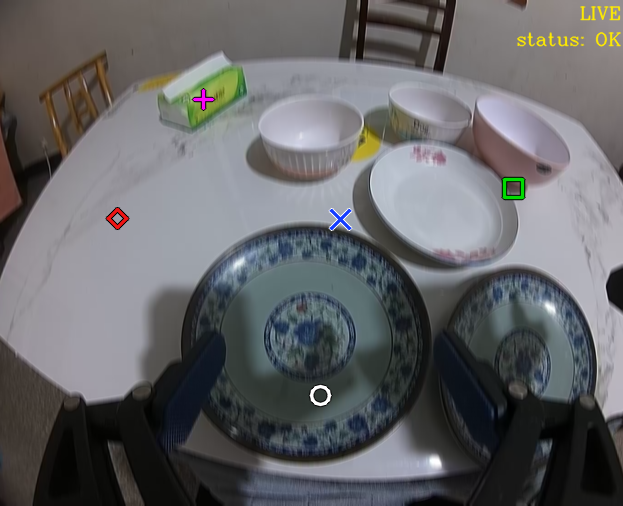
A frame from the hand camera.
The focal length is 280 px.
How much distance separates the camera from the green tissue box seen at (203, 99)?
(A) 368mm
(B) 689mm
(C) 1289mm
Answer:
A
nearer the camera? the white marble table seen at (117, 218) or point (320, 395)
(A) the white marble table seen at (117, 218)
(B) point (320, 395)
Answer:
B
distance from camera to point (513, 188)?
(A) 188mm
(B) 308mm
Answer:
B
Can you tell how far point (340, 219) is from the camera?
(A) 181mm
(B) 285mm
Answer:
B
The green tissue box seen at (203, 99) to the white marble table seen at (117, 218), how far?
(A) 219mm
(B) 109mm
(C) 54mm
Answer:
A
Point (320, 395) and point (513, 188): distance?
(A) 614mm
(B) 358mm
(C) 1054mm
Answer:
B
